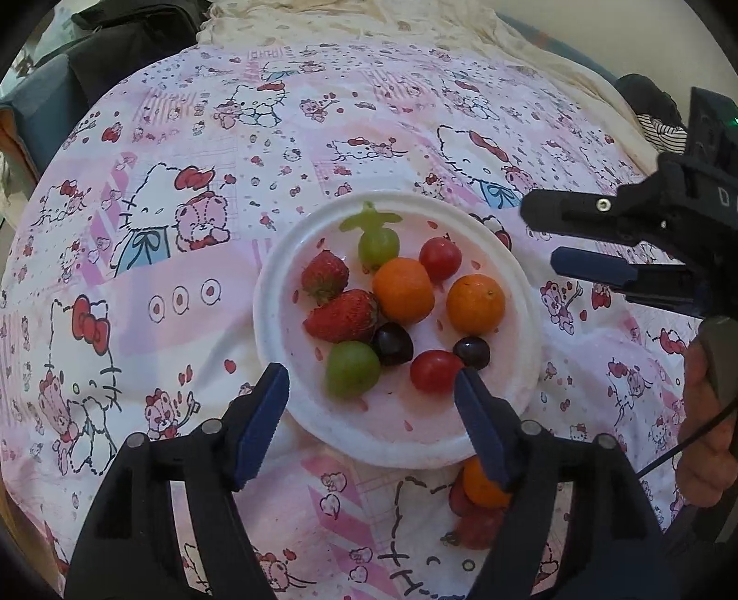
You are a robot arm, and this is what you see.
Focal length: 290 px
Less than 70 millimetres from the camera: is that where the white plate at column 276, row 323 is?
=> No
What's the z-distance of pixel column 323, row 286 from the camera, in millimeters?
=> Approximately 174 millimetres.
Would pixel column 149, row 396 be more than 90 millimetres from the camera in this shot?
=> Yes
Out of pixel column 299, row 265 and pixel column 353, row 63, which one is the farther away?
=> That's pixel column 353, row 63.
